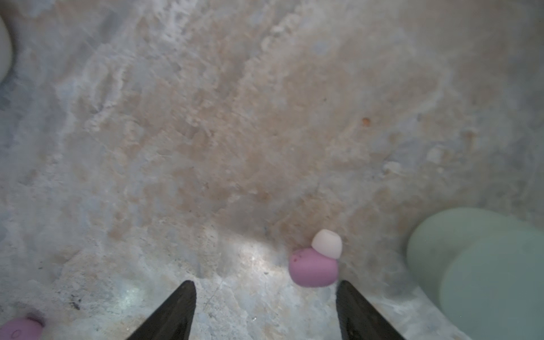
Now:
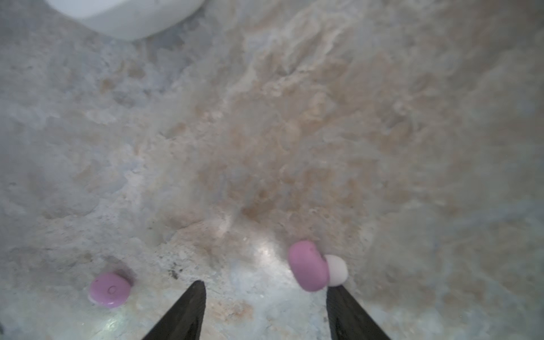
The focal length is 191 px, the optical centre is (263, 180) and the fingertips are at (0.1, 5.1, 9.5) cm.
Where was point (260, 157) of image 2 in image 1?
[104, 185]
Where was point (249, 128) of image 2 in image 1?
[86, 162]
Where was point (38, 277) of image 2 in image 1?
out of view
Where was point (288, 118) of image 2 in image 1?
[113, 147]
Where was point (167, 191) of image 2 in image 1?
[43, 231]
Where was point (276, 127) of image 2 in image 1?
[107, 156]
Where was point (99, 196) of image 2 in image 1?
out of view
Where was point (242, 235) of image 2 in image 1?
[116, 256]
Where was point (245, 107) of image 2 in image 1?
[77, 145]
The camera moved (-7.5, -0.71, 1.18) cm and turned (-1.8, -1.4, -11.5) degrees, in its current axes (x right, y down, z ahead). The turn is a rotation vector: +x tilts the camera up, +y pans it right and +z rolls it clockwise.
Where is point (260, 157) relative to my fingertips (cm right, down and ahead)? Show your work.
Same point in image 1: (104, 185)
Lens distortion: small
Without the rotation = (104, 185) rotated by (1.8, 1.4, 11.5) degrees = (114, 148)
Parallax in x = 114 - 260 = -146 px
Pixels from centre = 114 - 263 = -149 px
Depth = (focal length * move right - pixels from centre * move ahead) / parallax = (191 * (-7.5) - (-149) * 1.18) / (-146) = (-1432.5 - (-175.82)) / (-146) = -1256.68 / (-146) = 8.6 cm
Right of the camera = (x - centre x) * depth / focal length = (260 - 263) * 8.6 / 191 = -0.1 cm
Down from the camera = (y - centre y) * depth / focal length = (157 - 180) * 8.6 / 191 = -1.0 cm
Offset = (right, down, depth) - fingertips = (-0.1, -1.0, 8.6) - (0.1, 5.1, 9.5) = (-0.2, -6.1, -0.9) cm
Between the fingers? no
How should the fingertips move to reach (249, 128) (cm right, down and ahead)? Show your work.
Same point in image 1: (86, 162)
Lens distortion: small
Without the rotation = (86, 162) rotated by (1.8, 1.4, 11.5) degrees = (101, 122)
Parallax in x = 101 - 249 = -148 px
Pixels from centre = 101 - 263 = -162 px
Depth = (focal length * move right - pixels from centre * move ahead) / parallax = (191 * (-7.5) - (-162) * 1.18) / (-148) = (-1432.5 - (-191.16)) / (-148) = -1241.34 / (-148) = 8.4 cm
Right of the camera ≈ -0.6 cm
Down from the camera ≈ -2.1 cm
Offset = (right, down, depth) - fingertips = (-0.6, -2.1, 8.4) - (0.1, 5.1, 9.5) = (-0.7, -7.2, -1.1) cm
Between the fingers? no
